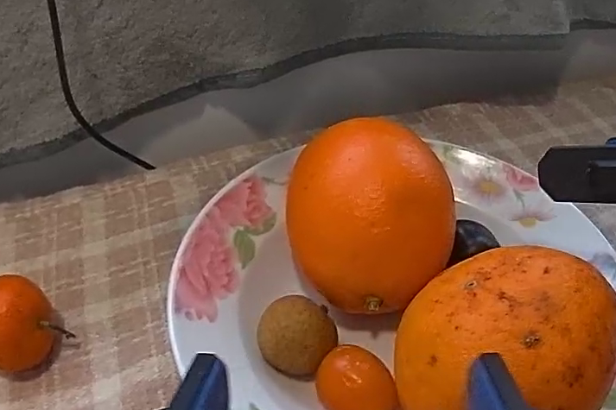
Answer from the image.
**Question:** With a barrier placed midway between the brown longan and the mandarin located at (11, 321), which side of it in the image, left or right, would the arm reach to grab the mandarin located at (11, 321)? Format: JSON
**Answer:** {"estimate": "left"}

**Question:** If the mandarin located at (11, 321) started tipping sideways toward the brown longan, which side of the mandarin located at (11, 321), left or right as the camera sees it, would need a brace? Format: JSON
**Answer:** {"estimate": "right"}

